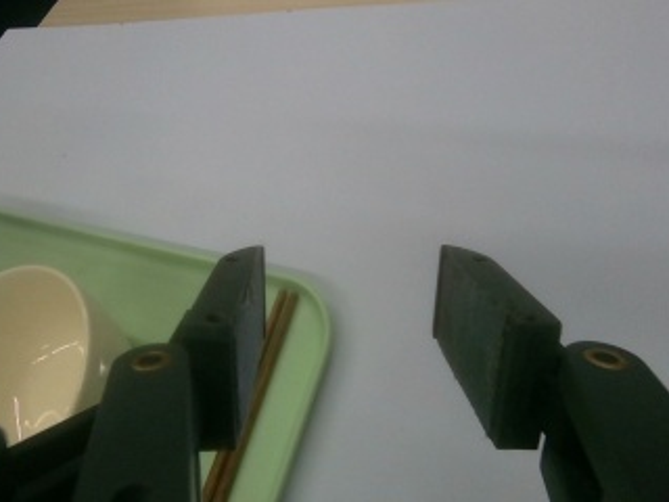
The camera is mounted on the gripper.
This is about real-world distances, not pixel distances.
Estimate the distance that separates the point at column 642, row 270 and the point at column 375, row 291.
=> 121 millimeters
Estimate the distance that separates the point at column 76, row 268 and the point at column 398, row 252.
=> 225 millimeters
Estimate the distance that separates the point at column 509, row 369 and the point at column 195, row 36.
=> 410 millimeters
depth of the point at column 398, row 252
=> 248 millimeters
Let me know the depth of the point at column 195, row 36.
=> 393 millimeters
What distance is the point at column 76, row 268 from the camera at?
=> 310 millimeters
